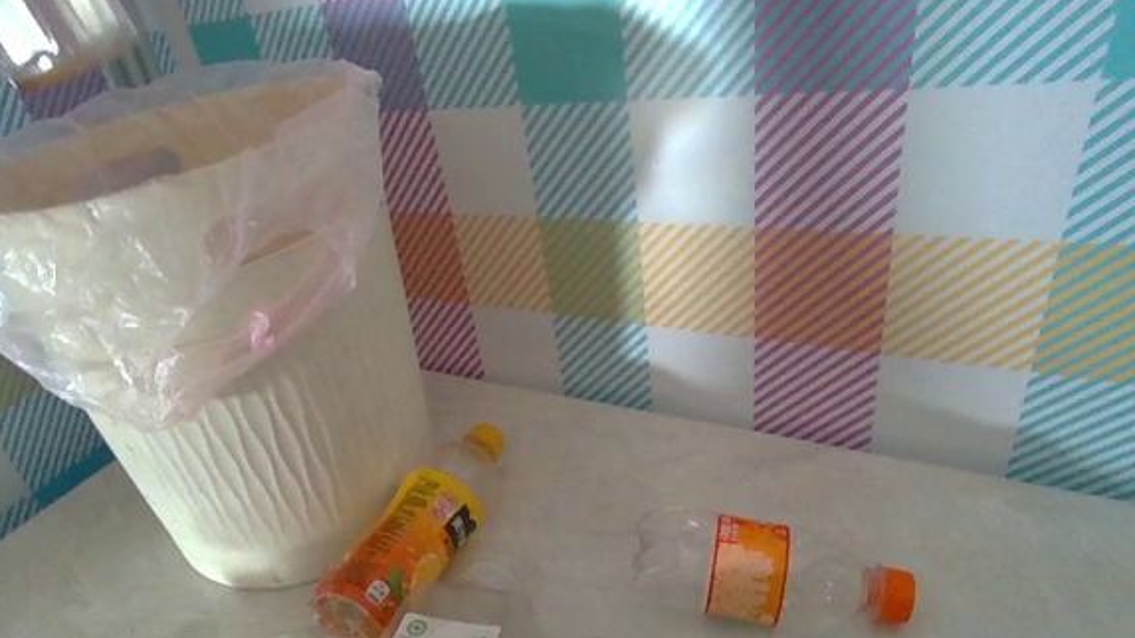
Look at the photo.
Input: To push the yellow-capped bottle at pixel (399,543) closer to the orange-capped bottle at pixel (749,567), which way in the camera image should the gripper shove it, left or right?
Output: right
Input: Scanning the picture left to right like English text, which would you reach first, the orange-capped bottle at pixel (749,567) or the yellow-capped bottle at pixel (399,543)?
Output: the yellow-capped bottle
Input: Someone sharing the camera's viewpoint is told to glance toward the bin at pixel (266,444). With 12 o'clock straight ahead, should they glance nearer 9 o'clock or 3 o'clock?
Output: 9 o'clock
